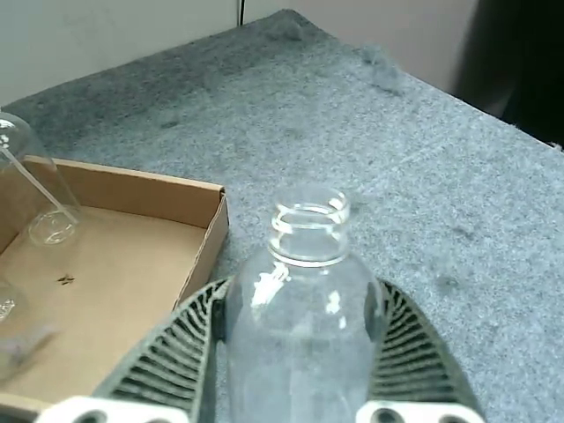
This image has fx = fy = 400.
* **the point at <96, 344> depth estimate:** 0.24 m
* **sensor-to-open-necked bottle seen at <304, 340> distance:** 0.11 m
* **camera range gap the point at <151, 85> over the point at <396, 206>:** 0.11 m
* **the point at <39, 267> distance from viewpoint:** 0.28 m
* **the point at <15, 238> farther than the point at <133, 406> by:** 0.22 m
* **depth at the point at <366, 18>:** 0.65 m
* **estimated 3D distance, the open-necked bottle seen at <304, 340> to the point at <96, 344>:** 0.19 m
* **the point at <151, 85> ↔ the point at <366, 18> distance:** 0.39 m
